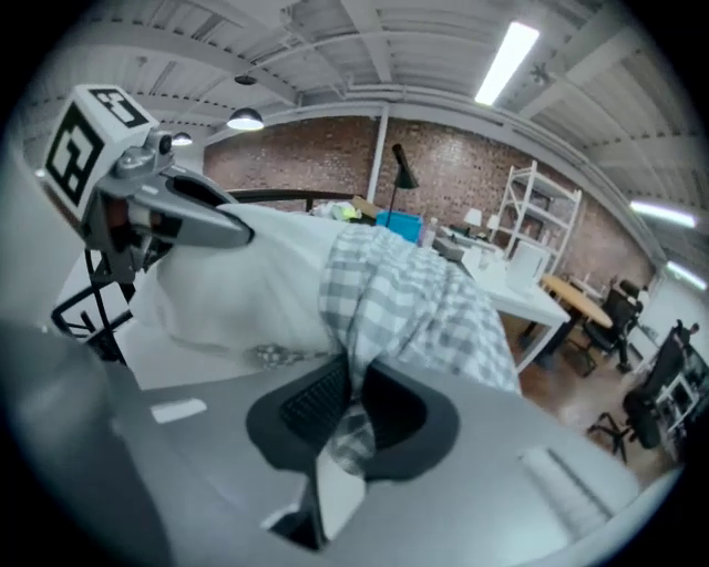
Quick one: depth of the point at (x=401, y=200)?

2.59 m.

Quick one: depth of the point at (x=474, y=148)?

1.87 m.

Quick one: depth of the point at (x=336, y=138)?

2.49 m.

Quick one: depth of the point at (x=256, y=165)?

3.20 m.

